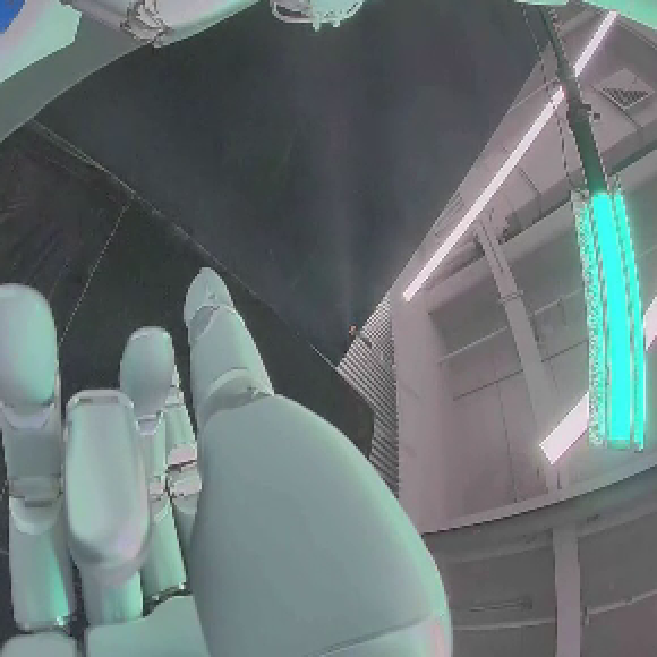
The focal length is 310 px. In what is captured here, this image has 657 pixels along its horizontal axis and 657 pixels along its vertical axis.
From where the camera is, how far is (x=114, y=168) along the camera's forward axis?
2.269 feet

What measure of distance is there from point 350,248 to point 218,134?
1.695 ft

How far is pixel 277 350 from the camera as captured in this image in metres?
1.04

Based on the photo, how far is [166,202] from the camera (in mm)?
800

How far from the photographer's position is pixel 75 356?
0.53 metres

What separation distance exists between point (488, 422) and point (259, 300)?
2.25 metres

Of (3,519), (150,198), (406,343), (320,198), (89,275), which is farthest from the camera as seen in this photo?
(406,343)

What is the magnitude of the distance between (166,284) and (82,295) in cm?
23.9

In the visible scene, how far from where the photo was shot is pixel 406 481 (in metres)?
1.77

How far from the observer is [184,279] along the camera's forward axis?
0.81 meters

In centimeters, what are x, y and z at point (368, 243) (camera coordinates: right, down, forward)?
(14.3, -23.8, 108.7)

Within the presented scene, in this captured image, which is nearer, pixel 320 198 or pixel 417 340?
pixel 320 198

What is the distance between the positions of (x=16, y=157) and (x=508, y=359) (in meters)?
3.23

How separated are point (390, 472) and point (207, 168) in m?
1.49

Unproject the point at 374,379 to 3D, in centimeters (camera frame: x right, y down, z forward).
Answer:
(27.4, 23.1, 179.7)

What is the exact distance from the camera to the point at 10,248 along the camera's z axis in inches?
17.86

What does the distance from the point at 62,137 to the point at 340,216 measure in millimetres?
862

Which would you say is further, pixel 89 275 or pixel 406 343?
pixel 406 343

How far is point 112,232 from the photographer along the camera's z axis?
0.68 metres

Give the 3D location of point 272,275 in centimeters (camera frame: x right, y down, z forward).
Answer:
(-18.4, -14.7, 103.3)

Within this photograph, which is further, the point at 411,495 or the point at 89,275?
the point at 411,495

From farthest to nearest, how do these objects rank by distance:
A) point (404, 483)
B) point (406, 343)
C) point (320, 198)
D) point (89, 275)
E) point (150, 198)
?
1. point (406, 343)
2. point (404, 483)
3. point (320, 198)
4. point (150, 198)
5. point (89, 275)

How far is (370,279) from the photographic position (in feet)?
3.82
